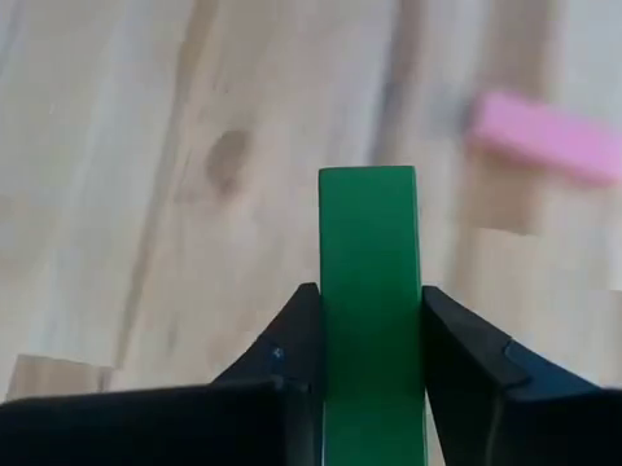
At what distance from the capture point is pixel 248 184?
0.197 meters

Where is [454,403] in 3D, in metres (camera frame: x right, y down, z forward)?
(0.027, 0.032, 0.076)

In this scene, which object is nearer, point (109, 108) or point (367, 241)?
point (367, 241)

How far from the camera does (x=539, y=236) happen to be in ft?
0.635

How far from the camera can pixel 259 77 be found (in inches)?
8.03

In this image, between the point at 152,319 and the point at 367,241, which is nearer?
the point at 367,241

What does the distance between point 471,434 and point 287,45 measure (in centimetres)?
19.0

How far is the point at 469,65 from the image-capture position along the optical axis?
20.6 cm

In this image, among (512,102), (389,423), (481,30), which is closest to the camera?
(389,423)

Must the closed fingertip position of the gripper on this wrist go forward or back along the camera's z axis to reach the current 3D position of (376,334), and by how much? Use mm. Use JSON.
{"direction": "back", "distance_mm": 19}

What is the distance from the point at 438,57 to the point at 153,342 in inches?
7.45

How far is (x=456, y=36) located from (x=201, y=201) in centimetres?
15.0

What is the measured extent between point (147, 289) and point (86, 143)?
73 mm

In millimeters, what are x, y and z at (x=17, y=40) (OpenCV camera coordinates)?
(-135, -89, 206)

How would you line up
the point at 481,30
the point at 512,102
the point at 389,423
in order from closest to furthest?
1. the point at 389,423
2. the point at 512,102
3. the point at 481,30

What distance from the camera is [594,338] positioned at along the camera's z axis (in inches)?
7.35

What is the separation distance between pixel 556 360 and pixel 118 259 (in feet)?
0.667

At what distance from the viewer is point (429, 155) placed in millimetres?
199

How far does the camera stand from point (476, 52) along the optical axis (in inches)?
8.14

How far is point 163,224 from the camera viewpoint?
19.4 cm

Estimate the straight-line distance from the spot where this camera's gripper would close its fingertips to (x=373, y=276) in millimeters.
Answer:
21

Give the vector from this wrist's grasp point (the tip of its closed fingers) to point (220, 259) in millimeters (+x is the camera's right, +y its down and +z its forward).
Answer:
(-59, -7, 84)

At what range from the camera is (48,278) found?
0.191 m

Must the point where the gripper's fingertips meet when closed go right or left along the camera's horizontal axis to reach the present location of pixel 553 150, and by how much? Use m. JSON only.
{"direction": "right", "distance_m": 0.092}

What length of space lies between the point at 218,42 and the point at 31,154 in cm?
9.9

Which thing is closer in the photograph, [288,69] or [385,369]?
[385,369]

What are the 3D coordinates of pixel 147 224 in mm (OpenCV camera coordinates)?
(-72, -4, 194)
